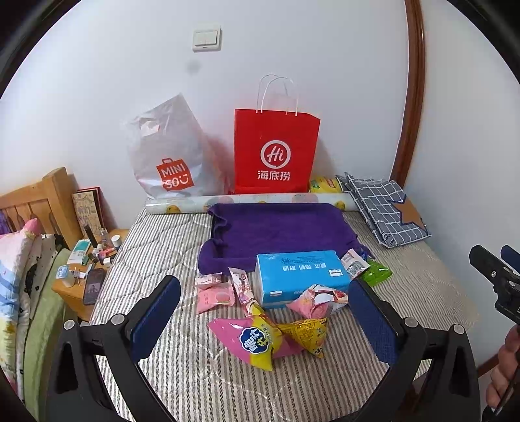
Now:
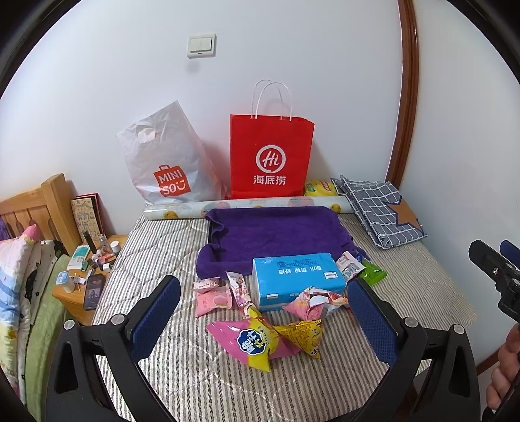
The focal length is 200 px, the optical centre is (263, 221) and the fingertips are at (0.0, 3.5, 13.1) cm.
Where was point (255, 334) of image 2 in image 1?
[258, 332]
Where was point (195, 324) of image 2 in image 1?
[196, 321]
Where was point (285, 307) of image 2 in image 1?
[288, 304]
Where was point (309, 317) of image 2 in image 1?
[314, 316]
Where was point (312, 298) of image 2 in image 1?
[317, 296]
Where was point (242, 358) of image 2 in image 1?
[244, 356]
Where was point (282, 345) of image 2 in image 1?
[286, 344]
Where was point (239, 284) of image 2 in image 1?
[241, 281]
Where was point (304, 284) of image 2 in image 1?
[308, 281]
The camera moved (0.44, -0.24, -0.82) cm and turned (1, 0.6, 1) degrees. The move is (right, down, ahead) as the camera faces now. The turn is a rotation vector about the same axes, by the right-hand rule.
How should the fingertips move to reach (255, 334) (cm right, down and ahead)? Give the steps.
Match in image 1: (258, 332)
Lens distortion: too large to triangulate
Estimated depth ≈ 23.3 cm
Right of the camera ≈ -1.1 cm
Down from the camera ≈ 14.8 cm
Offset = (right, down, depth) - fingertips = (-1.1, 14.8, 23.3) - (0.0, 3.5, 13.1) = (-1.1, 11.3, 10.2) cm
Would the fingertips close on that exact spot? no
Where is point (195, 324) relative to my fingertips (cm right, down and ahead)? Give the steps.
Match in image 1: (196, 321)
Lens distortion: too large to triangulate
Estimated depth ≈ 29.0 cm
Right of the camera ≈ -11.5 cm
Down from the camera ≈ 17.3 cm
Offset = (right, down, depth) - fingertips = (-11.5, 17.3, 29.0) - (0.0, 3.5, 13.1) = (-11.5, 13.8, 15.9) cm
Would the fingertips close on that exact spot? no
